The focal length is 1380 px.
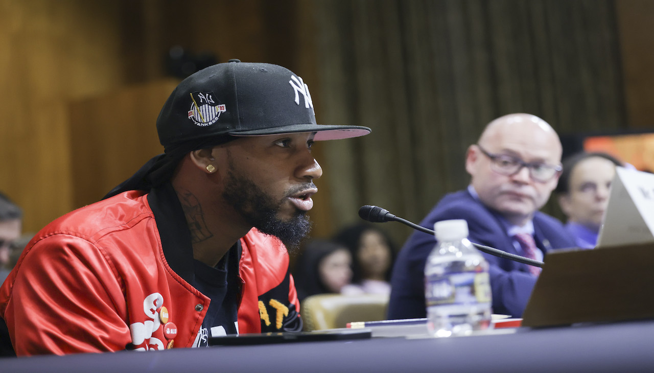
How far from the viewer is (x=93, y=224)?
7.83 ft

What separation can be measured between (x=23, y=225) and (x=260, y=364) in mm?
7561

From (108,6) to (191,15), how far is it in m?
0.69

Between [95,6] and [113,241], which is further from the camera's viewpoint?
[95,6]

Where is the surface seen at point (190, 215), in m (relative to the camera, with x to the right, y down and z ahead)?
(-0.28, 0.06, 2.80)

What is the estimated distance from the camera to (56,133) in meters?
9.16

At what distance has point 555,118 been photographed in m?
9.37

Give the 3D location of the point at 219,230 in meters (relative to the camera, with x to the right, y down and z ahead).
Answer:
(-0.22, 0.09, 2.81)

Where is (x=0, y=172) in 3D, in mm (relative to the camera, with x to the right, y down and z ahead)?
(-1998, -86, 8430)

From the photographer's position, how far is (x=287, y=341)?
1435mm

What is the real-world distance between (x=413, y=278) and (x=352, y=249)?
4.73 metres

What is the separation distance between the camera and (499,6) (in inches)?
375

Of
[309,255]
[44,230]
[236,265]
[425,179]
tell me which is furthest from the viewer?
[425,179]

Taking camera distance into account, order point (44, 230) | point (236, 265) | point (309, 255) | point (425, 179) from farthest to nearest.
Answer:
point (425, 179) → point (309, 255) → point (236, 265) → point (44, 230)

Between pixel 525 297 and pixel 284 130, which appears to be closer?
pixel 284 130

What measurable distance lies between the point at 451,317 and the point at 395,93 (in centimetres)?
800

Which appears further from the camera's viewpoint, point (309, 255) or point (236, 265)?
point (309, 255)

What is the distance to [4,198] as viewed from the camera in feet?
21.0

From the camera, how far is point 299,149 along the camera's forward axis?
2701mm

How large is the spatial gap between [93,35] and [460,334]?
8.59m

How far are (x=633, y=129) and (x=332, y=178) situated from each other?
2509 millimetres

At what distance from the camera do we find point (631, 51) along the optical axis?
29.9ft

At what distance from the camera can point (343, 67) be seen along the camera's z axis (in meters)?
9.70
